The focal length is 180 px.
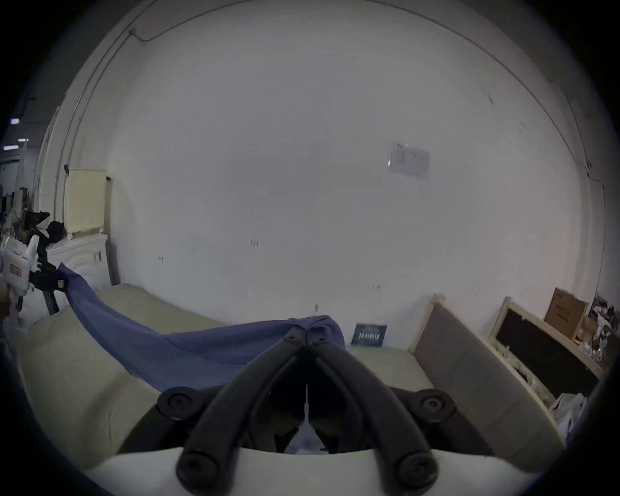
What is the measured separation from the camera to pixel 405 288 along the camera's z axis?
0.827 meters

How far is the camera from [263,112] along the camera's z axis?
0.724 m

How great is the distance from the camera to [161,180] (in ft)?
2.641

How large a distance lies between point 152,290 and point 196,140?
0.996 metres

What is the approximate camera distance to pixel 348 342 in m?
0.890

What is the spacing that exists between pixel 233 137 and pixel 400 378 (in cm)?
136.9

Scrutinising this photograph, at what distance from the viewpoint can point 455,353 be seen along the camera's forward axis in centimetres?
49.1

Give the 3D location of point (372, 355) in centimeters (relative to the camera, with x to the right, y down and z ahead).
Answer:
(31.2, 53.4, 78.4)

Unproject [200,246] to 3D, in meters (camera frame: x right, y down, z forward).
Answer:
(-0.574, -0.008, 0.851)

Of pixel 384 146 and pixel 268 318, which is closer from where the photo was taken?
pixel 384 146

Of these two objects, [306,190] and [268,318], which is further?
[268,318]

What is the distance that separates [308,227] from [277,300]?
38.5 centimetres

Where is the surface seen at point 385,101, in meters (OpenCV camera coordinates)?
(0.382, -0.739, 0.680)

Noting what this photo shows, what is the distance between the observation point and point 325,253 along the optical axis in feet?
2.705

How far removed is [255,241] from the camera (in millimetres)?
831

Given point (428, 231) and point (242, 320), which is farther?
point (242, 320)

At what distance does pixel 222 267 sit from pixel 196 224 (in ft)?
0.871

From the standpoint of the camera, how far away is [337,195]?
0.780 metres

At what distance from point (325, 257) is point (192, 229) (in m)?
0.707

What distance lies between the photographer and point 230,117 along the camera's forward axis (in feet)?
2.402

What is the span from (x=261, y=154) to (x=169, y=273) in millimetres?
866
